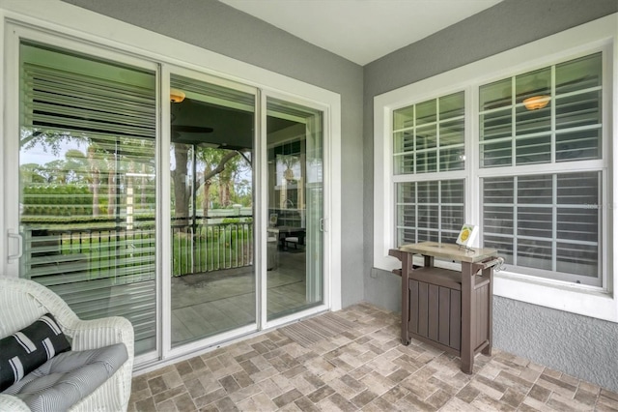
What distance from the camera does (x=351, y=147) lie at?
12.4 feet

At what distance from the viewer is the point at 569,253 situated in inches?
94.5

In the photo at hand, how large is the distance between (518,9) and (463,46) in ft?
1.56

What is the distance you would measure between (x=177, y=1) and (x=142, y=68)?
24.7 inches

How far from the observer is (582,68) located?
2332 mm

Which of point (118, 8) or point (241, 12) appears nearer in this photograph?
point (118, 8)

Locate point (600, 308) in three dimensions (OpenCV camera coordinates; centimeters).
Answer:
(212, 74, 217)

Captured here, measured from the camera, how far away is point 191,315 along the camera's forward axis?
280 centimetres

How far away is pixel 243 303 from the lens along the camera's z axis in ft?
10.1

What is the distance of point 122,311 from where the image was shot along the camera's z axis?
2.32 metres

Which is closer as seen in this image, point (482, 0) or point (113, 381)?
point (113, 381)

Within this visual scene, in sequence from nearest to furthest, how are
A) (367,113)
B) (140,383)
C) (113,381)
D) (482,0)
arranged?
(113,381), (140,383), (482,0), (367,113)

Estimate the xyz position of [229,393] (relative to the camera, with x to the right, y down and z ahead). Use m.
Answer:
(-0.55, 1.29, 2.06)

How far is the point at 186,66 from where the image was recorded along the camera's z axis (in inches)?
99.0

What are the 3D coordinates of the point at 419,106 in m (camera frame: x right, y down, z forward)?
(1.26, -1.13, 3.40)

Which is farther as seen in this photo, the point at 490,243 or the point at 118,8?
the point at 490,243

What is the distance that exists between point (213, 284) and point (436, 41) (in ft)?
11.3

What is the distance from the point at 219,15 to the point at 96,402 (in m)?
2.92

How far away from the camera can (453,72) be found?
297 centimetres

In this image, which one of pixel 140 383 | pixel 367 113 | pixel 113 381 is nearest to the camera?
pixel 113 381

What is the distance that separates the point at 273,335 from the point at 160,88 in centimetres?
246

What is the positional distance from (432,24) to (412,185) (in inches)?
64.9

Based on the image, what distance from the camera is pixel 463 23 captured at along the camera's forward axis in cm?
289
